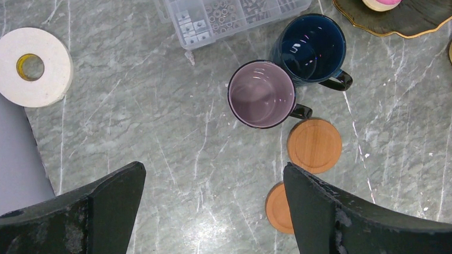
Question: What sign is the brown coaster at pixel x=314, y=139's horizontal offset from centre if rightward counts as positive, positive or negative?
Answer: positive

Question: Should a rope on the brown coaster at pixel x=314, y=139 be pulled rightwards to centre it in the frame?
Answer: no

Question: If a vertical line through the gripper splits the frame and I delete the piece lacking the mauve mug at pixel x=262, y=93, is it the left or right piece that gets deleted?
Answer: left

